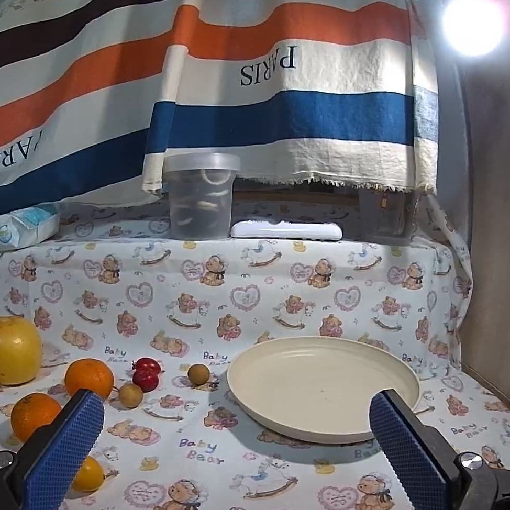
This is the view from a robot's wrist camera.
Width of the grey lidded tub please.
(a) 13.6 cm
(b) 38.2 cm
(c) 8.1 cm
(d) 22.8 cm
(c) 8.1 cm
Okay, the cream plate versus the counter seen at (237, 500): which one's closer to the camera?
(a) the counter
(b) the cream plate
(a) the counter
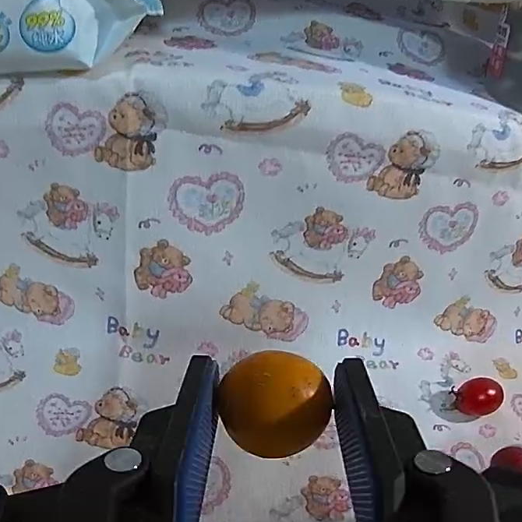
Width of the round orange fruit please.
(a) 1.7 cm
(b) 2.8 cm
(b) 2.8 cm
